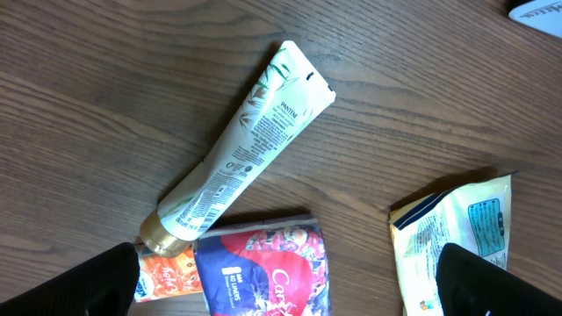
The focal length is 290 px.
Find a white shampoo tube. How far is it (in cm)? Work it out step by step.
Position in the image: (291, 95)
Endpoints: (165, 255), (312, 67)
Size in pixels = √((312 − 165)² + (255 − 67)²) = 239 px
True size ≈ 21.0 cm
Depth = focal length × true size / size in pixels = 290 × 21.0 / 239 = 25.5 cm
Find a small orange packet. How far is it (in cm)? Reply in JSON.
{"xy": [169, 276], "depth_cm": 28.4}
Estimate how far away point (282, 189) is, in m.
0.294
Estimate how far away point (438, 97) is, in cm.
27.6
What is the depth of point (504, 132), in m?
0.294
